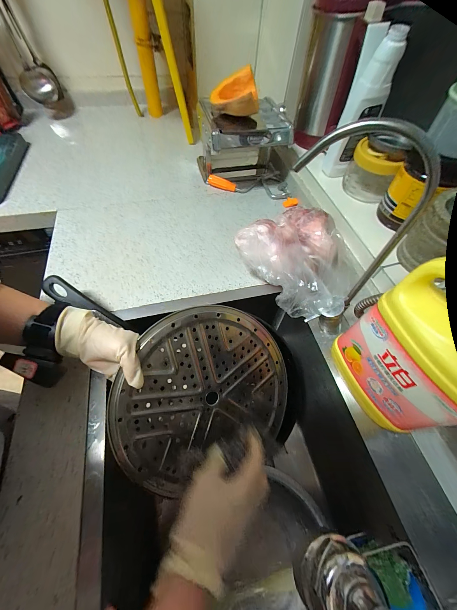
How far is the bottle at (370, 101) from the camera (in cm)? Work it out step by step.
Edges: (397, 24), (336, 177)
Real size: about 30.7 cm
Apparent size = sqrt((397 - 336)^2 + (177 - 24)^2) = 165 px
Focal length: about 230 px
Depth = focal length * real size / apparent size = 230 * 30.7 / 165 = 42.8 cm
